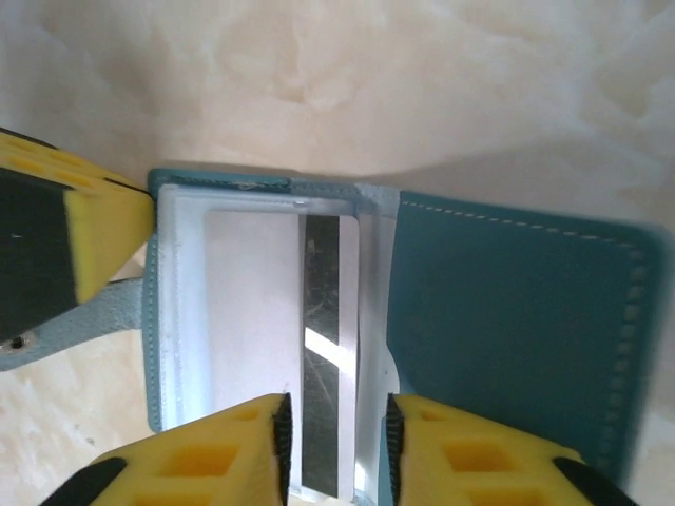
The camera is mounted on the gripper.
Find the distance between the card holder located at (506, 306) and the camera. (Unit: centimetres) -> Roughly 9.4 centimetres from the viewpoint.
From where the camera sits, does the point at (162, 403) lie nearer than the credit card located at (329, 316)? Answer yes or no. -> No
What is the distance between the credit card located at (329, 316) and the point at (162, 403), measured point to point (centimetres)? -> Roughly 8.7 centimetres.
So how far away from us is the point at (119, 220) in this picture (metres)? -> The point at (119, 220) sits about 0.127 metres away.
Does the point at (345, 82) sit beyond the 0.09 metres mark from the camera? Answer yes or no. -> Yes
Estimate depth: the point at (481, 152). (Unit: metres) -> 0.108 metres, roughly.
